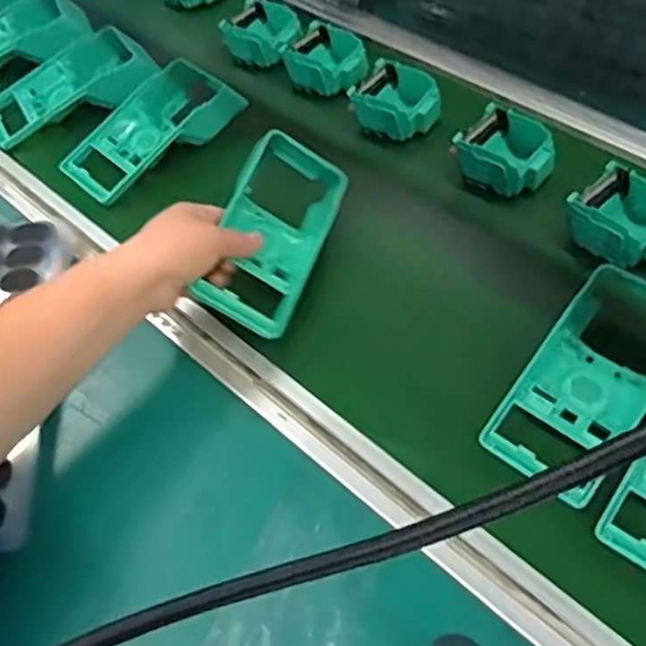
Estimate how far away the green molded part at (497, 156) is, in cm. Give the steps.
Edges: (457, 133), (547, 178)
Real size ≈ 9.7 cm
Apparent size = √((547 - 457)² + (178 - 133)²) = 101 px
Focal length ≈ 710 px
Distance from the camera = focal length × real size / apparent size = 710 × 9.7 / 101 = 68.2 cm
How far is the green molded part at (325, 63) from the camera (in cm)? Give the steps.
Edges: (282, 58), (368, 58)
Real size ≈ 9.6 cm
Apparent size = 368 - 282 = 86 px
Distance from the camera = focal length × real size / apparent size = 710 × 9.6 / 86 = 79.3 cm
